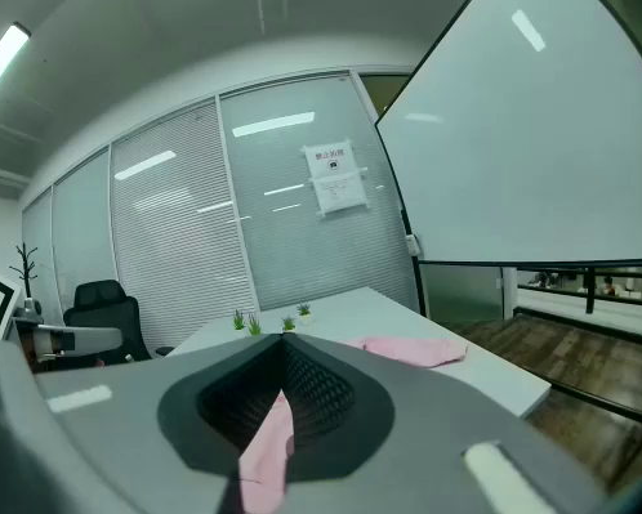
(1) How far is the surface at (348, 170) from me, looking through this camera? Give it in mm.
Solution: Close to 1225 mm.
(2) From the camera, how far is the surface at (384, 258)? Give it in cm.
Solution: Estimated at 129.8 cm.
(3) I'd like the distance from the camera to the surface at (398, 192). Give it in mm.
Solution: Roughly 1125 mm from the viewpoint.
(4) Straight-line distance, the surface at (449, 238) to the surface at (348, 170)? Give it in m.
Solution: Approximately 0.732 m.
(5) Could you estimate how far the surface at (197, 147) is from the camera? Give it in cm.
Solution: That's 108.7 cm.
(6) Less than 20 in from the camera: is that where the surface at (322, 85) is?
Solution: No
